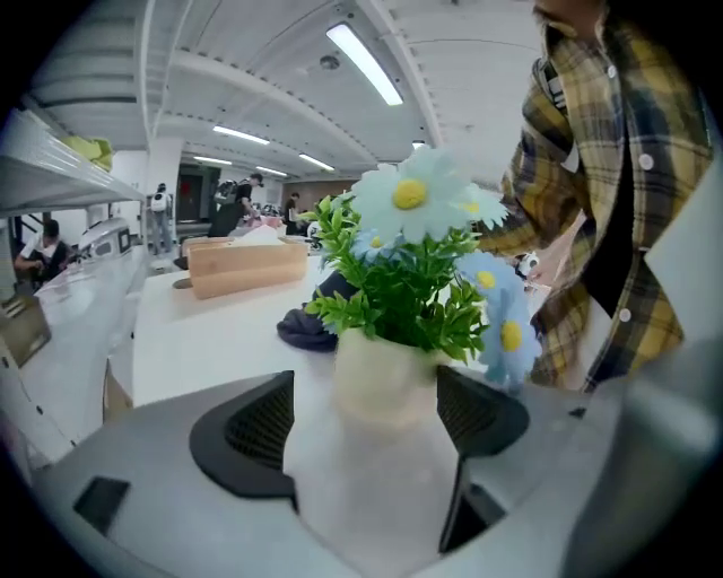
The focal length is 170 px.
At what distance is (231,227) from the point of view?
137.3cm

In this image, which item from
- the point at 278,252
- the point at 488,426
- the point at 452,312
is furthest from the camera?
the point at 278,252

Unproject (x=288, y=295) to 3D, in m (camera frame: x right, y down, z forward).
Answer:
(-0.145, 0.012, 0.309)

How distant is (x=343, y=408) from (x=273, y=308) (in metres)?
0.19

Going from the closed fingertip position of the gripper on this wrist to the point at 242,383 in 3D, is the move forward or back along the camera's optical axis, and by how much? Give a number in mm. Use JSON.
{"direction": "back", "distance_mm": 52}

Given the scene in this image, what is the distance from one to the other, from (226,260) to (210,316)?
9.8cm

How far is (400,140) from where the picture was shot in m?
2.86

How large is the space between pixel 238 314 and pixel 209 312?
0.154ft

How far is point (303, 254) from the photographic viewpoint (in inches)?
14.76

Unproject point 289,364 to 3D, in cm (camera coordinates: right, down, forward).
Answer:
(-7.9, 7.9, 16.3)

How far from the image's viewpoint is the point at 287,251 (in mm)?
336

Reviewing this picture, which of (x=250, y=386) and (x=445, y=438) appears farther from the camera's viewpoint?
(x=445, y=438)

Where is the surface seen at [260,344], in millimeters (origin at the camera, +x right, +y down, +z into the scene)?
(-122, 66, 177)

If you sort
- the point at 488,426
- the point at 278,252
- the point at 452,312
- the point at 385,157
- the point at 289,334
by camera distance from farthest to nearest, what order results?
the point at 385,157 > the point at 278,252 > the point at 289,334 > the point at 452,312 > the point at 488,426

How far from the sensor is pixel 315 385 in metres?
0.14

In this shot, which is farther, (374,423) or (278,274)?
(278,274)

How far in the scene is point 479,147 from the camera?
222.6 centimetres

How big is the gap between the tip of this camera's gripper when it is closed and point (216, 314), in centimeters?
24.1

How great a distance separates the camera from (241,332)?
18.6 centimetres

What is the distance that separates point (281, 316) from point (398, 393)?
8.03 inches

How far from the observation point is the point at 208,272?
21.6 centimetres

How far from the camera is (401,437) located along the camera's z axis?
10.6 centimetres

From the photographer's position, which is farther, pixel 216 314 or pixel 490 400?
pixel 216 314

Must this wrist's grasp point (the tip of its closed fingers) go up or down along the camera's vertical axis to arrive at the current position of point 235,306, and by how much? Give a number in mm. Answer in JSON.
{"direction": "up", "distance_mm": 26}

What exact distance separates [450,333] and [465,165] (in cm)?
469.8

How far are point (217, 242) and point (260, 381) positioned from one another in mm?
377

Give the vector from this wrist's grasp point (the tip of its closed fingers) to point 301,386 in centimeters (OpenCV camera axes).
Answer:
(-6.7, 3.7, 3.0)
